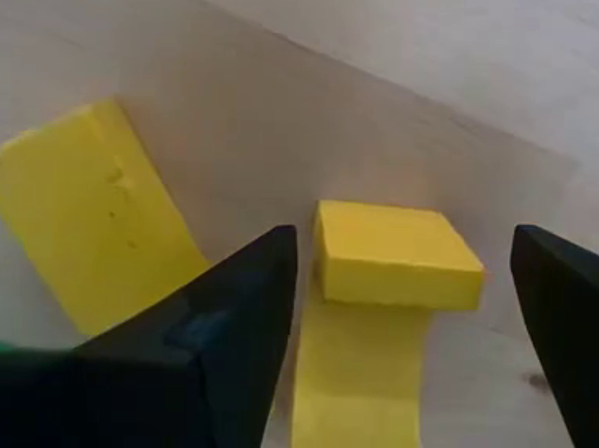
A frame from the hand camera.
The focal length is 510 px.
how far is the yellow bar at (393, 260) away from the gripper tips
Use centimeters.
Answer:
approximately 1.8 cm
